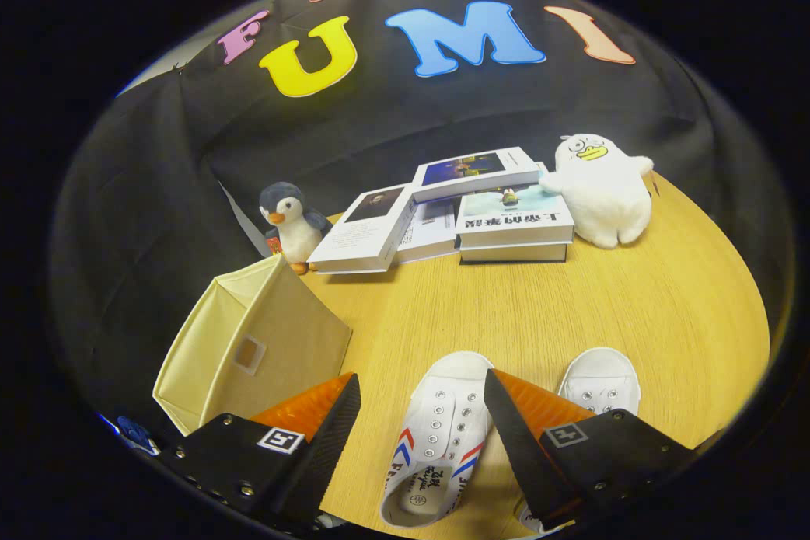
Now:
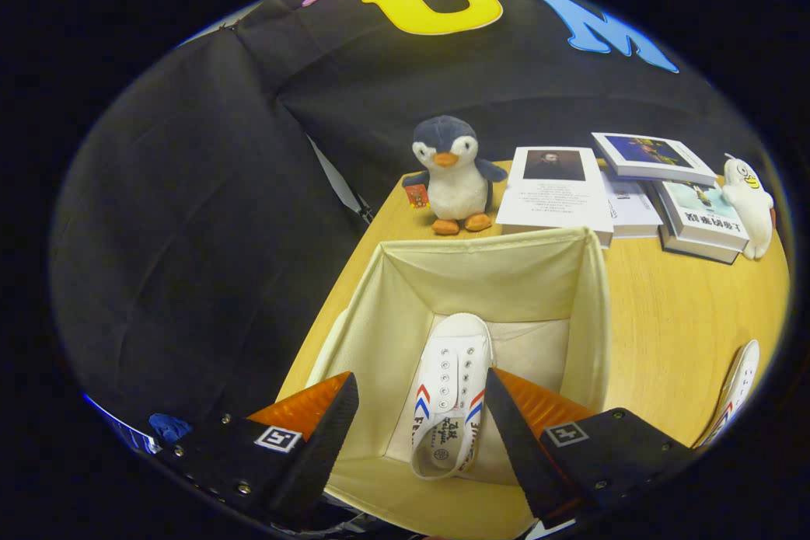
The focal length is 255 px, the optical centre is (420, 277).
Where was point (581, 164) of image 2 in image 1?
[396, 199]
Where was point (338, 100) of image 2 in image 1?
[245, 162]
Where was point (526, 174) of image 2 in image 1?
[349, 218]
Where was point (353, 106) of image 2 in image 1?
[255, 167]
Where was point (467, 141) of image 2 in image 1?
[288, 202]
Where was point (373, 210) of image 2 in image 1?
hidden
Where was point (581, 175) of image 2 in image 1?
[387, 210]
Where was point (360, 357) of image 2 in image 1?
[199, 346]
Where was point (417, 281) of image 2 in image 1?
[238, 304]
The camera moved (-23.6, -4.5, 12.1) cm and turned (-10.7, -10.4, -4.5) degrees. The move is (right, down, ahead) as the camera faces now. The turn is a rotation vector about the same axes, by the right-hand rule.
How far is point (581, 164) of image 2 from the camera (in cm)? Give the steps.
Same point in image 1: (396, 199)
Lens distortion: too large to triangulate
Depth by eye ≈ 35.7 cm
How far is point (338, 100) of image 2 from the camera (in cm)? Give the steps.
Same point in image 1: (245, 162)
Lens distortion: too large to triangulate
Depth by eye ≈ 58.1 cm
